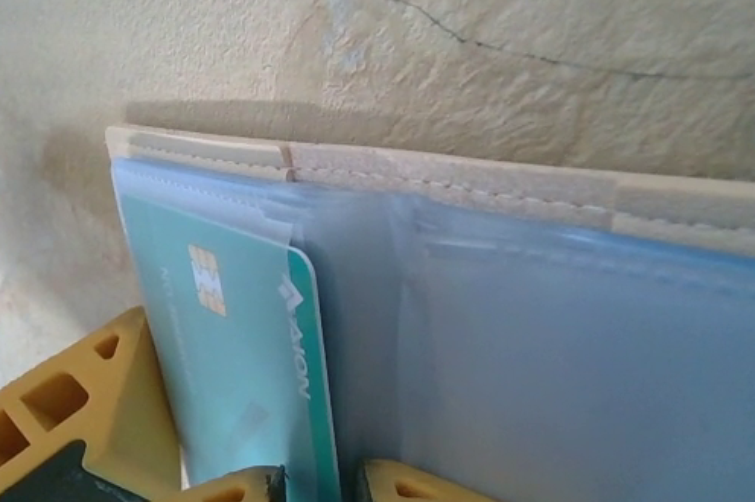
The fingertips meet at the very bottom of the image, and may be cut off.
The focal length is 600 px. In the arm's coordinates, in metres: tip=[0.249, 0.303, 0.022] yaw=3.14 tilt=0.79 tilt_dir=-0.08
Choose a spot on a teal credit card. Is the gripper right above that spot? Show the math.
Teal credit card: at (232, 295)
Spot straight below the gripper: (324, 487)
Offset right in the image ≈ -0.020 m
Offset up in the image ≈ 0.027 m
Image right, in the arm's axes = (cos(yaw), sin(yaw)) = (cos(3.14), sin(3.14)) = (-1.000, 0.002)
Image up, in the arm's axes = (-sin(yaw), cos(yaw)) = (-0.002, -1.000)
Move = offset right · image right + offset up · image up = -0.020 · (-1.000, 0.002) + 0.027 · (-0.002, -1.000) = (0.020, -0.027) m
Goal = tip + move = (0.249, 0.303) + (0.020, -0.027) = (0.269, 0.276) m
Length of the move = √(0.020² + (-0.027)²) = 0.034 m
Lined up (within 0.02 m)? 0.034 ≥ 0.02, so no
